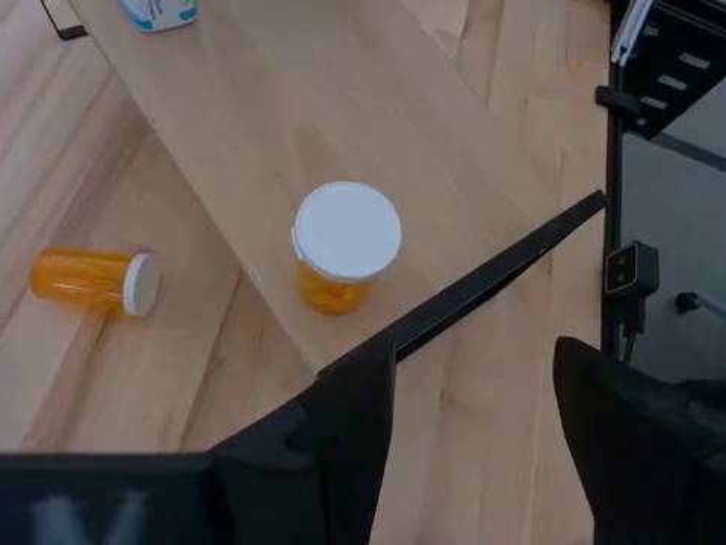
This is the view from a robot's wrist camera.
From this vantage point, how far off is the standing orange bottle, in meters?

0.20 meters

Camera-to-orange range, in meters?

not in frame

Give the pixel coordinates of a fallen orange bottle.

[96, 283]

